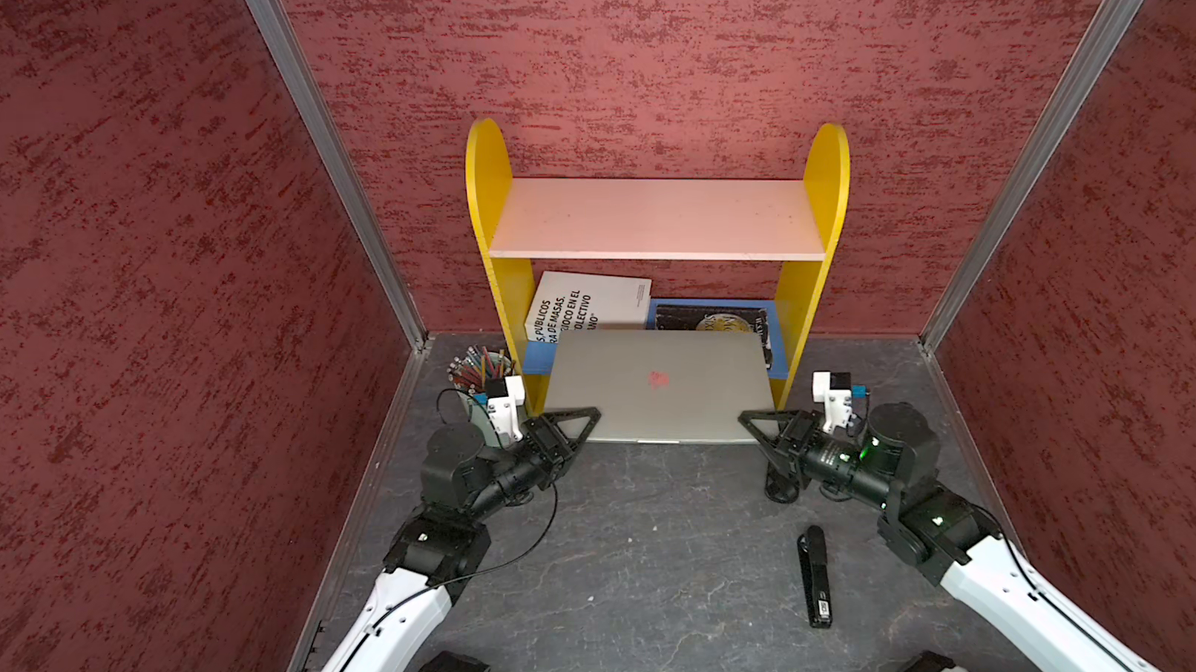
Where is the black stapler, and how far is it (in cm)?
(820, 609), 82.1 cm
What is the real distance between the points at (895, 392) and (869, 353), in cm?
12.3
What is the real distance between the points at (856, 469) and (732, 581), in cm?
37.9
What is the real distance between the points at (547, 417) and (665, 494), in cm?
40.4
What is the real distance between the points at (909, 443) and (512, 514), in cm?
68.5
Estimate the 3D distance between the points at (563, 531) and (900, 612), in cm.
56.5
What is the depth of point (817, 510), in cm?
96.5
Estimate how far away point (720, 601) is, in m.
0.866
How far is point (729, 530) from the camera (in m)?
0.940
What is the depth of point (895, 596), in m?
0.871
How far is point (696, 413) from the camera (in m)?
0.693
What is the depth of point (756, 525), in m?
0.951
